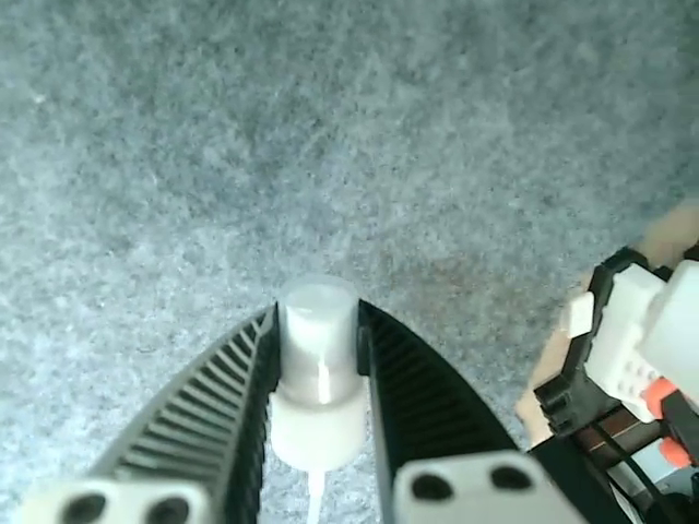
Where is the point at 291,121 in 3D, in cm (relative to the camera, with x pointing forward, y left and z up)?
(13.4, 1.6, 3.9)

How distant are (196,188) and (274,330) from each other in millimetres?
45

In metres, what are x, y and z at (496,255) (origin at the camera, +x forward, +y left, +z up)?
(0.176, -0.053, 0.003)

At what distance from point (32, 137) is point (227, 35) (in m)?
0.05

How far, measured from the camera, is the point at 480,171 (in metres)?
0.16

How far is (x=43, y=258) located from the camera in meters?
0.13

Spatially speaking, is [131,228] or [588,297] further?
[588,297]

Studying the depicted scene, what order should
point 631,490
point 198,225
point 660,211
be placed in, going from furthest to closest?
point 631,490
point 660,211
point 198,225

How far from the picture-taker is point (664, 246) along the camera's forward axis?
198mm

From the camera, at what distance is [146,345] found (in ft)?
0.49

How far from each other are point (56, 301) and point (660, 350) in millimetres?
197

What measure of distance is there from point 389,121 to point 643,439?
0.22m

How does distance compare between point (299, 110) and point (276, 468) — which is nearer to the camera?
point (299, 110)

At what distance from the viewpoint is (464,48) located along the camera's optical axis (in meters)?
0.14

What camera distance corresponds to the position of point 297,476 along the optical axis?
0.650ft

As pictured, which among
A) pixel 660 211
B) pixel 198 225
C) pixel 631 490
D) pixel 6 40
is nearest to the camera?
pixel 6 40

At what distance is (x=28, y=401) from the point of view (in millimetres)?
145

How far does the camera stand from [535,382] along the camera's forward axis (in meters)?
0.21

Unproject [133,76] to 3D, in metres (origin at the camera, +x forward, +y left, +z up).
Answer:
(0.118, 0.051, 0.045)

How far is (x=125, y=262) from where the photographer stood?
0.14m

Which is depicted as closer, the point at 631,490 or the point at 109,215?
the point at 109,215

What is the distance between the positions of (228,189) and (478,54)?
0.08m

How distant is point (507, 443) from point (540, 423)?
0.16 metres
